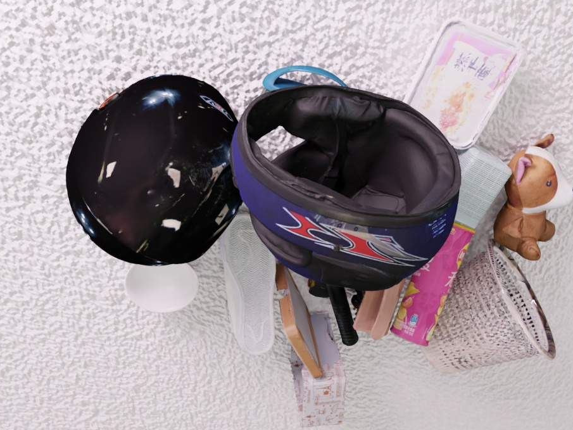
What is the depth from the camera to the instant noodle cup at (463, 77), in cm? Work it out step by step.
Edges: (513, 42), (454, 148)
Actual span across the line of sight ≈ 18.0 cm
Span in the image = sqrt((513 - 454)^2 + (148 - 42)^2) = 121 px
Focal length ≈ 580 px
Distance from the camera = focal length * actual span / span in the image = 580 * 18.0 / 121 = 86.3 cm
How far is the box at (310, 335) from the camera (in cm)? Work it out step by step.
Edges: (281, 264), (311, 427)
Actual span across the line of sight ≈ 29.3 cm
Span in the image = sqrt((311 - 281)^2 + (427 - 264)^2) = 166 px
Distance from the camera = focal length * actual span / span in the image = 580 * 29.3 / 166 = 102.4 cm
